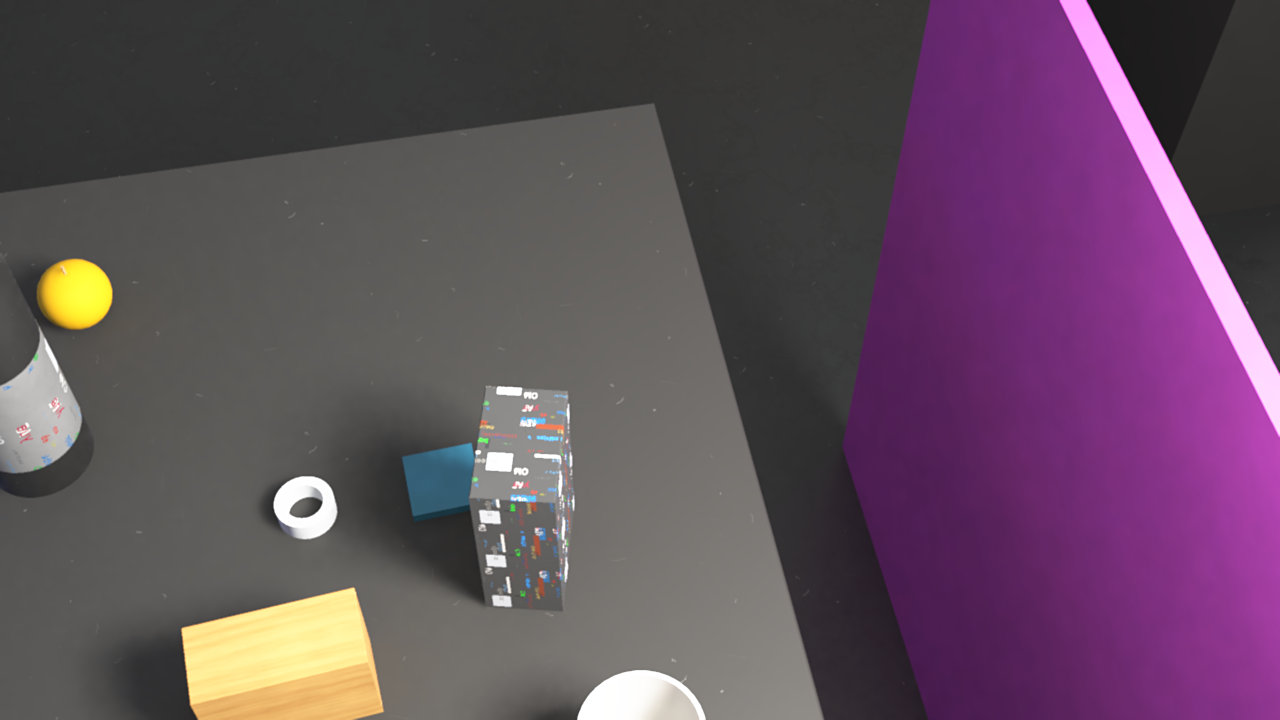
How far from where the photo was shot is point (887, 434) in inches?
78.92

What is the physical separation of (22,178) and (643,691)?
1.77m

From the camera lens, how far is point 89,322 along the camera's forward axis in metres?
1.42

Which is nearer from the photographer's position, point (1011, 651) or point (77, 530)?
point (77, 530)

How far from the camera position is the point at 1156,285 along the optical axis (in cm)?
118.6

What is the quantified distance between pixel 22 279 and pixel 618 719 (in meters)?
0.71

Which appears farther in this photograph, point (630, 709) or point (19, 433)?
point (19, 433)

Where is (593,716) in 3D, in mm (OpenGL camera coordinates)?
(-33, -254, -1149)

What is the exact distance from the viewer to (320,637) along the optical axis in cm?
117.4

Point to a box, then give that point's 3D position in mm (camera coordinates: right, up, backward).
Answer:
[523, 497], at (-83, -98, -1149)

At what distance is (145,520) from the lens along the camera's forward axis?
1333 mm

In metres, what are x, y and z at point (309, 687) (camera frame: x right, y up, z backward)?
(-0.240, -0.238, -1.171)

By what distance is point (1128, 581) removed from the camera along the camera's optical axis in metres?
1.32

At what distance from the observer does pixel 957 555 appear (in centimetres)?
178.9

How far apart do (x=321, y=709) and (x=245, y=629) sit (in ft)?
0.28

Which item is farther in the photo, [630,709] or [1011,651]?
[1011,651]

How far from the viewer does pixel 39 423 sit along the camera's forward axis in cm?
127.8

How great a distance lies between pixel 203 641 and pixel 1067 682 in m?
0.79
